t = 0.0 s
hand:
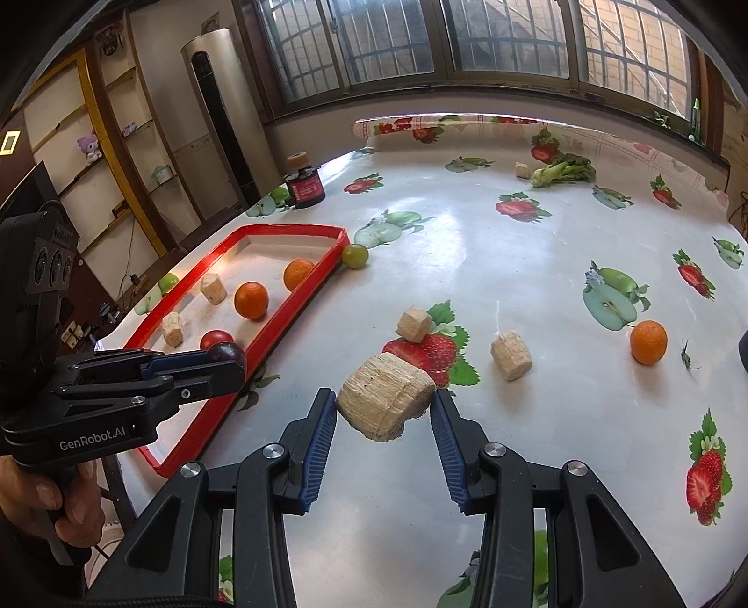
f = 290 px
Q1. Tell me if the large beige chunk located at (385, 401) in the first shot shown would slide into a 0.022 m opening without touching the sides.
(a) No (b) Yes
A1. (a) No

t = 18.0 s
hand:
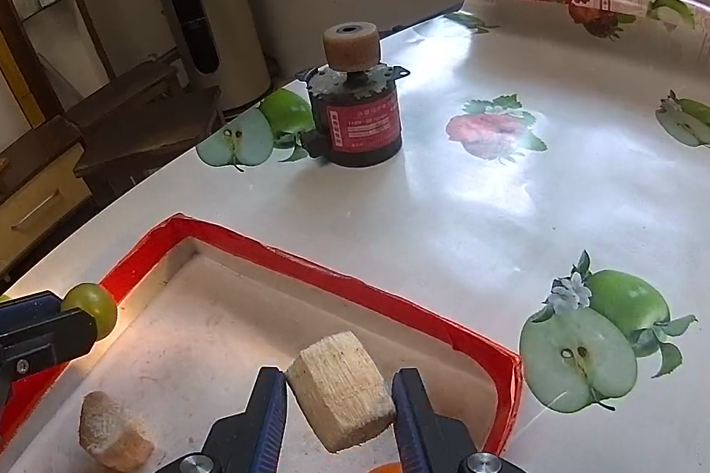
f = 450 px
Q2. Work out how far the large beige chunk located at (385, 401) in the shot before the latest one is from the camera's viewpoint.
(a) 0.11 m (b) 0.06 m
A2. (a) 0.11 m

